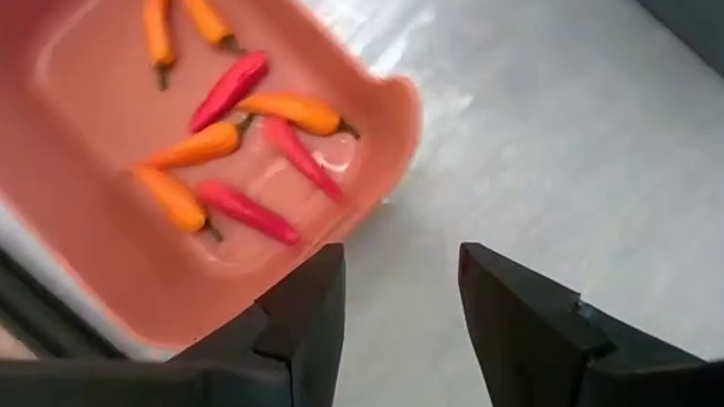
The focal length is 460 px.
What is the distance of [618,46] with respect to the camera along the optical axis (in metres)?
0.261

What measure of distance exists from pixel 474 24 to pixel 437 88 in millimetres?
43

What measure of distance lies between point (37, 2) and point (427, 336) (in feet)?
0.891

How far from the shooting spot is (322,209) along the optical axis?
0.250m

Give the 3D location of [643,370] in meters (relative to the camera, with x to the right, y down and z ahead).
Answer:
(0.030, 0.018, 0.049)

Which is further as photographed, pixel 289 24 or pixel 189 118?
pixel 189 118

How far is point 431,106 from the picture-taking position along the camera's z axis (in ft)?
0.844

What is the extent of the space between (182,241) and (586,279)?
223 millimetres

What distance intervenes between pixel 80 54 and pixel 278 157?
0.405 feet

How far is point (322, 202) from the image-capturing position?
250 mm

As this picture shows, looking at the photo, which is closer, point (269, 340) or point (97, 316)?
point (269, 340)

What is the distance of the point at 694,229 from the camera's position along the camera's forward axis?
26.0cm

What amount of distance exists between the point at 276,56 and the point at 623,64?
197mm

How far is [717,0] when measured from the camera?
218 millimetres

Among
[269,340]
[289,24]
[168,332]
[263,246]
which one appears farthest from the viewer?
[263,246]

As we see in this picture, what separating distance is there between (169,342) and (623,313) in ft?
0.768

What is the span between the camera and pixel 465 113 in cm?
25.8

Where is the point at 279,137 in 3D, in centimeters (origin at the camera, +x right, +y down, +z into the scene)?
(-4.4, -3.5, 24.3)

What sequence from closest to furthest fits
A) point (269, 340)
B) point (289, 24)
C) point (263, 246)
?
1. point (269, 340)
2. point (289, 24)
3. point (263, 246)

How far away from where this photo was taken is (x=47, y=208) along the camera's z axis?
185 millimetres

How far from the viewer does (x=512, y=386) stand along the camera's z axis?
3.12 inches

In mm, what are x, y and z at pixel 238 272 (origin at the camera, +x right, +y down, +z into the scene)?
(-66, 37, 247)
